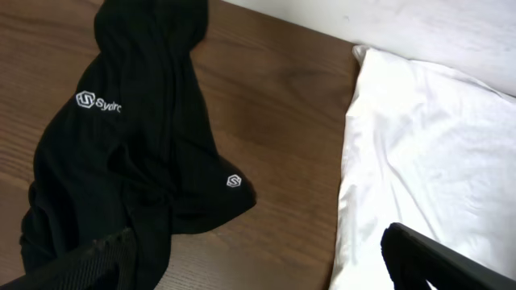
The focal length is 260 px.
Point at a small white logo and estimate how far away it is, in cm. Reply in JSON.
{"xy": [86, 100], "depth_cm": 33.9}
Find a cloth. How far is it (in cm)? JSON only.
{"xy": [429, 153], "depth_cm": 39.5}
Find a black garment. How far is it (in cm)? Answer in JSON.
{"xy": [131, 171], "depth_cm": 29.8}
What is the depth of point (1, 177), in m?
0.322
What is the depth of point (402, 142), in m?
0.394
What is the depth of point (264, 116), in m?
0.380
